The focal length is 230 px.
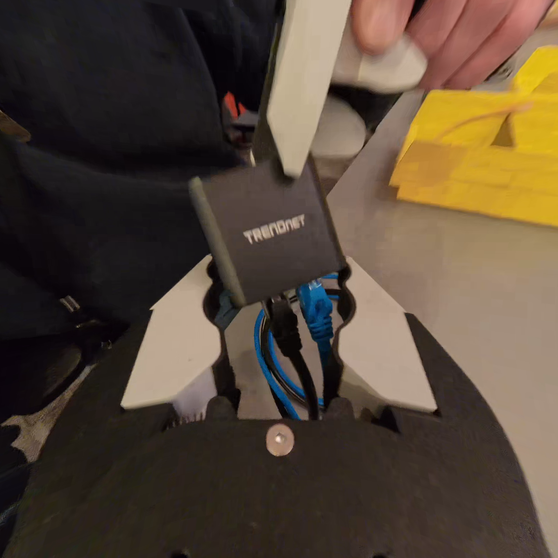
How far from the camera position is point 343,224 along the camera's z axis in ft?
1.287

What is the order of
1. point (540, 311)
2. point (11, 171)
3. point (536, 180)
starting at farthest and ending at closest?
1. point (536, 180)
2. point (540, 311)
3. point (11, 171)

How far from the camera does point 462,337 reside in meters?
0.263

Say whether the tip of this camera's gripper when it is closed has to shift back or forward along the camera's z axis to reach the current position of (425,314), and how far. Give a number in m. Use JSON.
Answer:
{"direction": "forward", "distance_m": 0.132}

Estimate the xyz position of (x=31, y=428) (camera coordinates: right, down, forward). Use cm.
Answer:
(-23.3, 14.1, 22.0)

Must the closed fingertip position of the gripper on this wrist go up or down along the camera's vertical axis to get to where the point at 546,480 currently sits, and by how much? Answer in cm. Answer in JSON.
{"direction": "down", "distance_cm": 17.8}

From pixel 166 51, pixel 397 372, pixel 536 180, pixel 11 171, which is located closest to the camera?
pixel 397 372

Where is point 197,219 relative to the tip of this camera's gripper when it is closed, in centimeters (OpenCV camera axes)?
(-9.0, -5.0, 10.5)

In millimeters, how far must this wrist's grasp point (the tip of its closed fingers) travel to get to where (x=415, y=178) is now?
341

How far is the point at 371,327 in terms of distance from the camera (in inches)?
3.26

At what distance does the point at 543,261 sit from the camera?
1.028ft

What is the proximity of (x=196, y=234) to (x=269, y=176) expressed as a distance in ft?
0.653

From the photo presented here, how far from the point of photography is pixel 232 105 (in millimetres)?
648

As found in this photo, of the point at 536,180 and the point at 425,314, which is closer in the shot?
the point at 425,314

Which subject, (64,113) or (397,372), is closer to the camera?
(397,372)

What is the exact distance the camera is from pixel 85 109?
165mm

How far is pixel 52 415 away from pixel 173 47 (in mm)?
360

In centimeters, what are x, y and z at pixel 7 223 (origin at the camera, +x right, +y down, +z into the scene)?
(-18.6, -3.8, 16.1)

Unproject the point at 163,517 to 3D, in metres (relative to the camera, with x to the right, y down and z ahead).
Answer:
(-0.019, 0.040, 0.040)

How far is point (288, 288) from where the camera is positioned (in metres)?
0.090

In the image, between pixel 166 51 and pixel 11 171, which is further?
pixel 166 51

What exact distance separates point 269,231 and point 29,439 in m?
0.306

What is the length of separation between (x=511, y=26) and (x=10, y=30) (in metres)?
0.265

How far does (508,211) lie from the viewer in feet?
1.159

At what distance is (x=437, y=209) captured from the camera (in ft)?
1.289

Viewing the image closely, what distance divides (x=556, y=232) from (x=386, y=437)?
19.24 inches

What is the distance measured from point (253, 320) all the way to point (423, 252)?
10.35 inches
